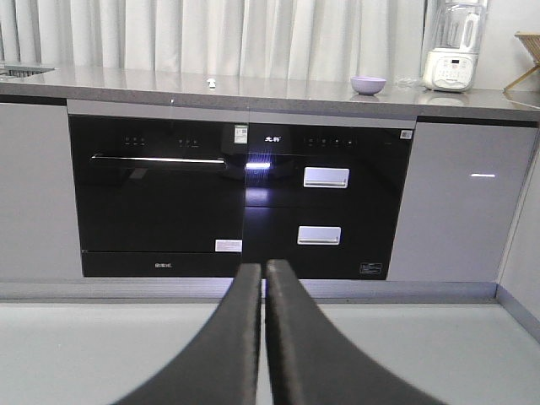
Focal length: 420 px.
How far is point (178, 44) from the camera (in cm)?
191.7
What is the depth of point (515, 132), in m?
1.496
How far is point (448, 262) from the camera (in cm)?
169.0
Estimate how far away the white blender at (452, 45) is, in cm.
191.3
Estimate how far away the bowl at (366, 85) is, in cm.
150.9
